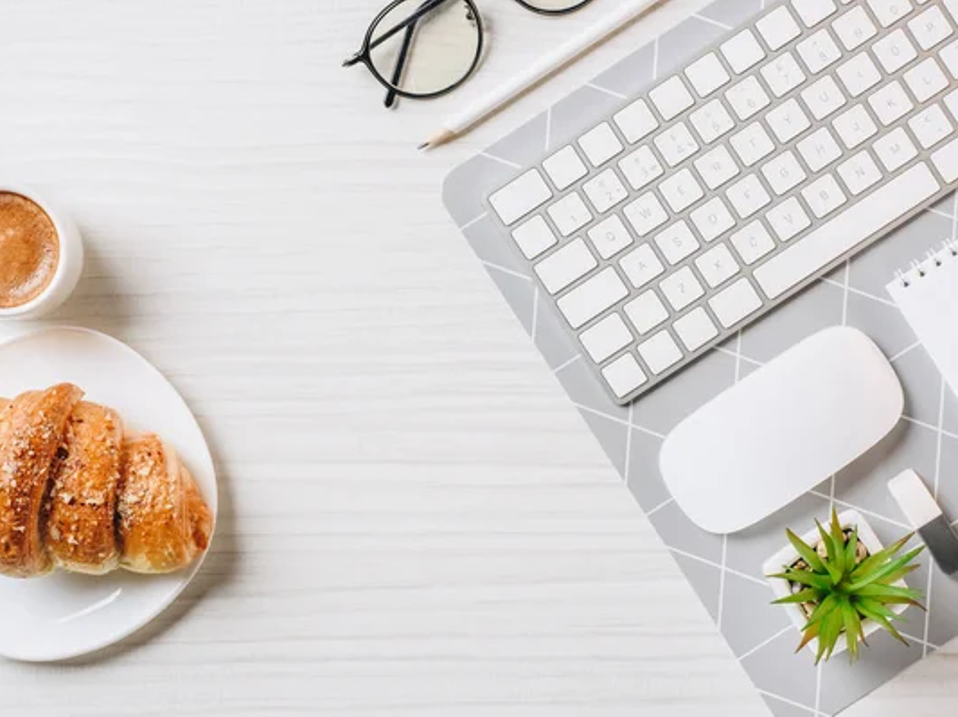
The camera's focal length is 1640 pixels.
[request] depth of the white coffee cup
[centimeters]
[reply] 70.1
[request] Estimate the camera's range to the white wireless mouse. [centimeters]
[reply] 70.4
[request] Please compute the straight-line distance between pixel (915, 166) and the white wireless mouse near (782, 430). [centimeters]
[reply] 13.0
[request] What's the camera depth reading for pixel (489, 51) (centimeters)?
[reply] 73.3
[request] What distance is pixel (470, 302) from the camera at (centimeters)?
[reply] 73.2
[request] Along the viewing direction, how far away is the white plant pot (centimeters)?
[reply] 70.9
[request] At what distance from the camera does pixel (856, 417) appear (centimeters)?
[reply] 70.4
